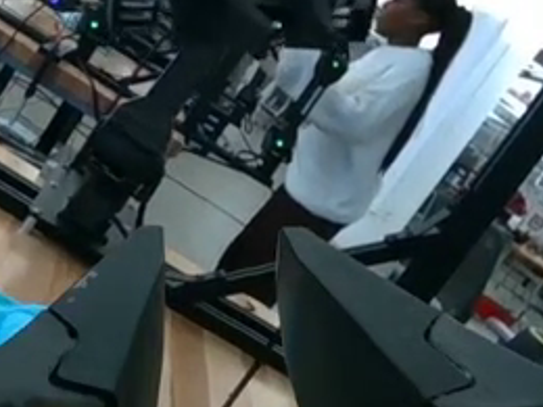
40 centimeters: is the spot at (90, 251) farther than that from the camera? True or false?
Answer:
true
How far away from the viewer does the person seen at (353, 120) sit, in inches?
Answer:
About 86.5 inches.
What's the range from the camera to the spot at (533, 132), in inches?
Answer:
Roughly 30.1 inches from the viewpoint.
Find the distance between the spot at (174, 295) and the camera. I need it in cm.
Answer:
Close to 79.4 centimeters.
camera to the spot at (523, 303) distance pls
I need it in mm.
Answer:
About 4899 millimeters.
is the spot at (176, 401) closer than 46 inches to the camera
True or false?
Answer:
true
